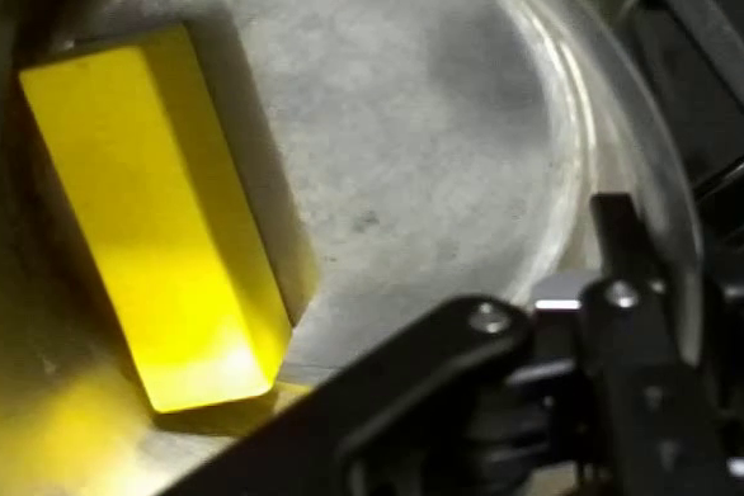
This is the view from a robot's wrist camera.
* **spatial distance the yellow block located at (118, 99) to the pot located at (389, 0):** 6 centimetres
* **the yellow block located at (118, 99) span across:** 4 centimetres
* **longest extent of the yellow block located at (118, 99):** 8 centimetres
